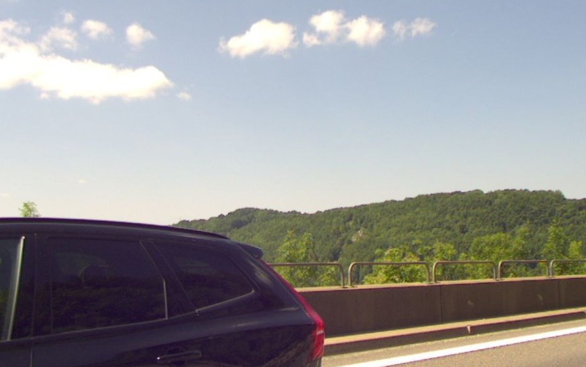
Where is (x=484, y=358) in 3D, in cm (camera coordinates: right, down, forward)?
(264, 234, 949)

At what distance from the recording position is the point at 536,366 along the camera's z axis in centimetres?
882

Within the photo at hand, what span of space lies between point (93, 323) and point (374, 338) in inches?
266

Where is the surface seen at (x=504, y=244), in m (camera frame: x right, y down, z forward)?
(10.35, 2.95, 34.37)

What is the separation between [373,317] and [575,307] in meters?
6.70

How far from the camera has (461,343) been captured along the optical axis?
1071 centimetres

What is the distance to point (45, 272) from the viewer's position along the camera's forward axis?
3.12 m

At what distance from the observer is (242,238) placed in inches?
146

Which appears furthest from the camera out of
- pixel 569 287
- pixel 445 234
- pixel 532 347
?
pixel 445 234

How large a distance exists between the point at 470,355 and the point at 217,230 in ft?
23.4

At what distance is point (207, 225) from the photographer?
3.59 m

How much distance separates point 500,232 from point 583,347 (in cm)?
2538

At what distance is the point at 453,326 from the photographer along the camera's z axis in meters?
11.8

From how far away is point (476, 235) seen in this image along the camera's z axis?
115 feet

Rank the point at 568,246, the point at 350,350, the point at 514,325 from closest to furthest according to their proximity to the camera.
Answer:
1. the point at 350,350
2. the point at 514,325
3. the point at 568,246

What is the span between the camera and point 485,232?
35312 millimetres

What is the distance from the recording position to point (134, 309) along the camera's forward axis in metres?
3.76

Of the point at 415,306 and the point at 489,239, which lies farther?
the point at 489,239

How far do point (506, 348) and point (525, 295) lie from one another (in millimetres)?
4924

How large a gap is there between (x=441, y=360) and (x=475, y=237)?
2704 centimetres

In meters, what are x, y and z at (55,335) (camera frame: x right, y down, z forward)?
(-1.54, 0.94, 4.18)

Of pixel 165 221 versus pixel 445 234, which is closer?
pixel 165 221

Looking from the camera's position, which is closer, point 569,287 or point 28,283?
point 28,283
